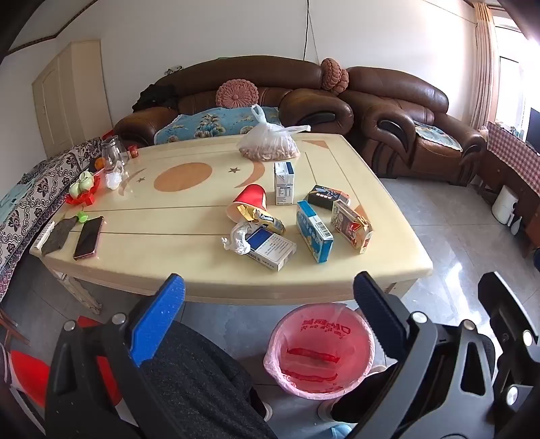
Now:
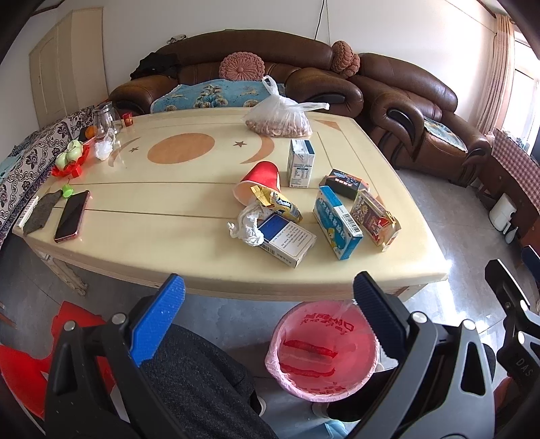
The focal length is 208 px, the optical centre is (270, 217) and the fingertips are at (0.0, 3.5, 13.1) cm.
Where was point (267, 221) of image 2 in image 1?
[253, 234]
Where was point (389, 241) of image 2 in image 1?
[364, 243]
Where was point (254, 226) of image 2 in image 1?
[243, 238]
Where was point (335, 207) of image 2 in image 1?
[310, 217]
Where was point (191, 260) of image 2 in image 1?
[192, 269]
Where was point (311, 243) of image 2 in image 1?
[291, 250]
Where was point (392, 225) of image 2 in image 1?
[364, 228]
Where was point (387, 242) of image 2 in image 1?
[363, 244]
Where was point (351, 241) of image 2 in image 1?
[323, 245]
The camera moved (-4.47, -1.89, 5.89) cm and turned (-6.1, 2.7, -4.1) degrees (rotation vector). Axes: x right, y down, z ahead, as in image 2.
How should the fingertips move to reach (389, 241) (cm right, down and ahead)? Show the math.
Match in image 1: (364, 243)
Lens distortion: too large to triangulate
Depth by eye ≈ 30.4 cm
Right of the camera ≈ 19.9 cm
Down from the camera ≈ 4.0 cm
Offset = (right, down, depth) − fingertips = (19.9, 4.0, 30.4) − (0.0, 3.5, 13.1) = (19.9, 0.5, 17.3) cm
Is that point where the fingertips would close? no
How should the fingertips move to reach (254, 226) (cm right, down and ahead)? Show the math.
Match in image 1: (243, 238)
Lens distortion: small
Without the rotation = (243, 238) rotated by (6.1, -2.7, 4.1) degrees = (232, 214)
Shift in x = 232 − 254 = -22 px
Pixels from centre = 232 − 270 = -38 px
Depth = (focal length × move right − pixels from centre × move ahead) / shift = (208 × (-4.47) − (-38) × 5.89) / (-22) = (-929.76 − (-223.82)) / (-22) = -705.94 / (-22) = 32.1 cm
Right of the camera = (x − centre x) × depth / focal length = (254 − 270) × 32.1 / 208 = -2.5 cm
Down from the camera = (y − centre y) × depth / focal length = (226 − 217) × 32.1 / 208 = 1.4 cm
Offset = (right, down, depth) − fingertips = (-2.5, 1.4, 32.1) − (0.0, 3.5, 13.1) = (-2.5, -2.1, 19.0) cm
Is that point where the fingertips would close? no
